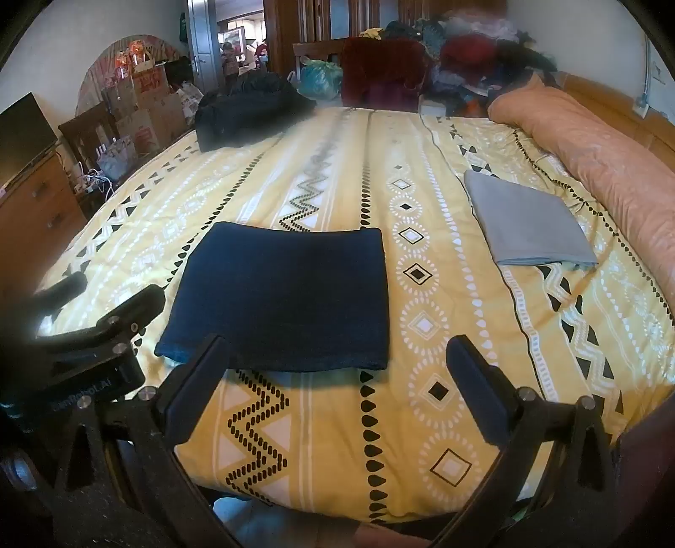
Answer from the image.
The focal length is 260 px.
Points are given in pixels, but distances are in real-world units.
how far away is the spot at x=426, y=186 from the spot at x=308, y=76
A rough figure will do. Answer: 48 inches
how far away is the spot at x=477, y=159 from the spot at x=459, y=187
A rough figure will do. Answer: 10 inches
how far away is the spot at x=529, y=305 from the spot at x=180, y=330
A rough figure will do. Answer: 21 inches
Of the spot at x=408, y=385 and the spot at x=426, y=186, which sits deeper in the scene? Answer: the spot at x=426, y=186
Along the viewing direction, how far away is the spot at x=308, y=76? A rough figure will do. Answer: 49 inches
